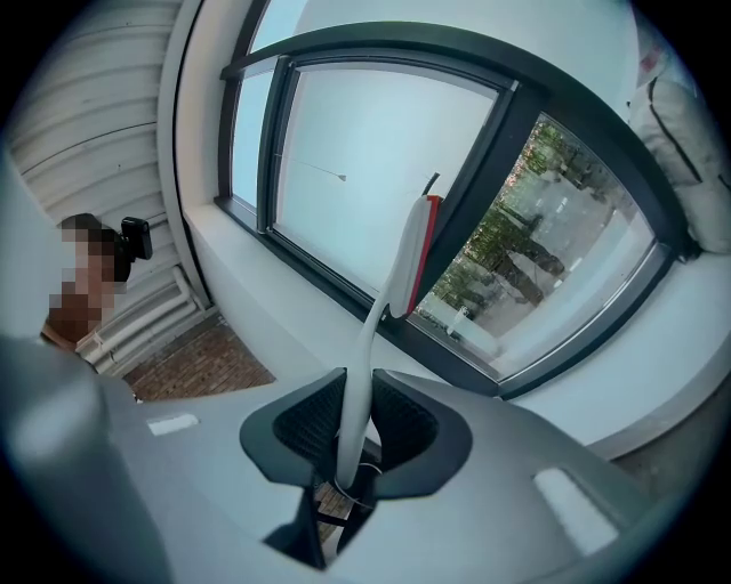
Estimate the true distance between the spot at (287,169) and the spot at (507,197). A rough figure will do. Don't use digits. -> Ninety-two centimetres.
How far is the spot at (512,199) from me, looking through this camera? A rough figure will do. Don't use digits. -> Thirty-eight centimetres.
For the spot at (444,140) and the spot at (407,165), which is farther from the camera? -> The spot at (407,165).
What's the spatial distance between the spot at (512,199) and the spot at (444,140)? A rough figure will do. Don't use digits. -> Twenty-six centimetres.
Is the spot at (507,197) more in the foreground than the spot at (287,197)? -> Yes.
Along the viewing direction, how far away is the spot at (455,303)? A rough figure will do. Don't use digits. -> Sixty-five centimetres.
